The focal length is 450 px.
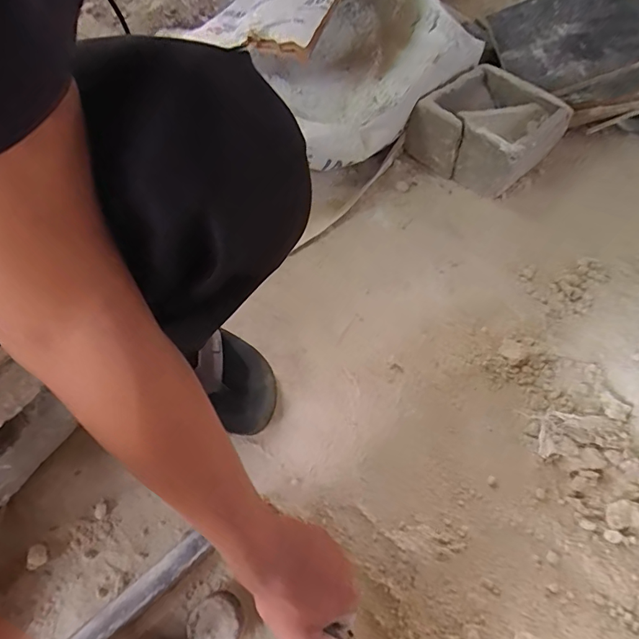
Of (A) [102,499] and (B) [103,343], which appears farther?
(A) [102,499]

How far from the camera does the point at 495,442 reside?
0.572 meters

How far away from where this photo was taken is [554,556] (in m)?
0.508

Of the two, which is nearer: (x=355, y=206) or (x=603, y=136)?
(x=355, y=206)

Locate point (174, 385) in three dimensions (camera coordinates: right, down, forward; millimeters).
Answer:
(-79, 36, 243)

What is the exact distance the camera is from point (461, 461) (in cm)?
55.8

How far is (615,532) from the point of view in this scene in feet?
1.713

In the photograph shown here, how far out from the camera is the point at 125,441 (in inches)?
9.87

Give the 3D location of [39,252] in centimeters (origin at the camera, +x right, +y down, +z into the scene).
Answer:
(-11.6, -2.8, 18.4)

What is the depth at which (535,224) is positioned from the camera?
29.84 inches

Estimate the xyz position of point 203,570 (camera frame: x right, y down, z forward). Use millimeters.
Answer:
(-109, 235, 419)

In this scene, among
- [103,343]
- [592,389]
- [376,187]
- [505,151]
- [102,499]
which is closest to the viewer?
[103,343]

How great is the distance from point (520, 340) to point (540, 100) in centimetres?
44.0

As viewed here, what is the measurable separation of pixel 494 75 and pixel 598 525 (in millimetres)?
709

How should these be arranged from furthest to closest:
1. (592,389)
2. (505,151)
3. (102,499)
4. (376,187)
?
(376,187)
(505,151)
(592,389)
(102,499)

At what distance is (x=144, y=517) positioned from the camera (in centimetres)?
51.6

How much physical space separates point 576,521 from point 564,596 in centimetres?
8.4

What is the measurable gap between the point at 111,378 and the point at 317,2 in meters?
0.692

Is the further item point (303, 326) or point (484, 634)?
point (303, 326)

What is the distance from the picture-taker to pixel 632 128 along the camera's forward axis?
915 millimetres

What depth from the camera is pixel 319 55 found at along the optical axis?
81.9cm

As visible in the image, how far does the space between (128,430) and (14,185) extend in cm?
13.5

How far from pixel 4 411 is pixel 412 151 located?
0.700 meters
